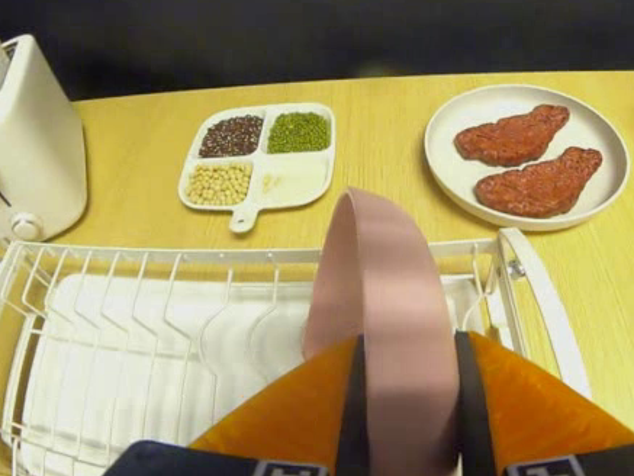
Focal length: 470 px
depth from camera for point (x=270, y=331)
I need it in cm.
35.4 centimetres
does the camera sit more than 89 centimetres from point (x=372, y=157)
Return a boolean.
false
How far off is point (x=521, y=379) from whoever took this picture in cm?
11.2 centimetres
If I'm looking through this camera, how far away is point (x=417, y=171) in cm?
43.9 centimetres
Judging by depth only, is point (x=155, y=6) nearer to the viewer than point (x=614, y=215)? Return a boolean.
false
